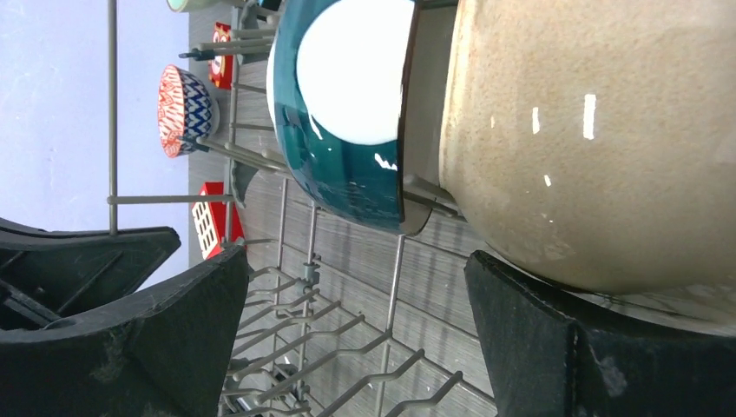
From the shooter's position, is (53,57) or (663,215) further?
(53,57)

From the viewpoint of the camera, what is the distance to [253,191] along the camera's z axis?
0.445 m

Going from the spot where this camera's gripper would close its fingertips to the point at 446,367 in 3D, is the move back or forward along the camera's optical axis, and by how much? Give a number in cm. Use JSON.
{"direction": "forward", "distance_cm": 10.2}

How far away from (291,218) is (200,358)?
0.931ft

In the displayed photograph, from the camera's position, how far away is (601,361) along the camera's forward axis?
66 millimetres

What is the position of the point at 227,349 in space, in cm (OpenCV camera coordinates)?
(-4.6, 4.7, 12.8)

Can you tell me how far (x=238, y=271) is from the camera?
0.138m

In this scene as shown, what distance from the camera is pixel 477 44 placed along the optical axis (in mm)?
82

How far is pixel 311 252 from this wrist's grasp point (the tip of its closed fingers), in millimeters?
207

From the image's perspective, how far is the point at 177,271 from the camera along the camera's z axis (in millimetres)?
698

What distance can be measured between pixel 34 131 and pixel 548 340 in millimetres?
699

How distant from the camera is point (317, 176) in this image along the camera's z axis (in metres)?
0.125

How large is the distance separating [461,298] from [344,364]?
0.488 feet

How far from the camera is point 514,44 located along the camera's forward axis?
77mm

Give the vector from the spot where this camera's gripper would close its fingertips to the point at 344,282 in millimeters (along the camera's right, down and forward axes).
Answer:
(-14, 42, 179)

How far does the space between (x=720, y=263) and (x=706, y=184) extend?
2.0 cm

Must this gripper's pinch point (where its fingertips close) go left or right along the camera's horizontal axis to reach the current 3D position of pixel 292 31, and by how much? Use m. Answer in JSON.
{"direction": "left", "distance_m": 0.019}

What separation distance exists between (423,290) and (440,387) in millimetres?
66

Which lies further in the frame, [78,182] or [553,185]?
[78,182]

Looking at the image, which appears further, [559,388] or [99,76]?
[99,76]

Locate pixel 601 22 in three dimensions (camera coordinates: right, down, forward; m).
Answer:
(0.042, -0.034, 0.066)

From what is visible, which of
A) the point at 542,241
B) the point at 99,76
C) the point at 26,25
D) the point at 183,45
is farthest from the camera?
the point at 183,45

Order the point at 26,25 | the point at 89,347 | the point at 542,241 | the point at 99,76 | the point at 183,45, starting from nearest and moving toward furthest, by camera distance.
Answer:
1. the point at 89,347
2. the point at 542,241
3. the point at 26,25
4. the point at 99,76
5. the point at 183,45

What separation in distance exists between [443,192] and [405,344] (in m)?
0.197

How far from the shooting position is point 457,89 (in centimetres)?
8.7

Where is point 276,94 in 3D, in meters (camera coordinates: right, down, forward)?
(-0.029, -0.039, 0.124)

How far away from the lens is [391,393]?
29.2cm
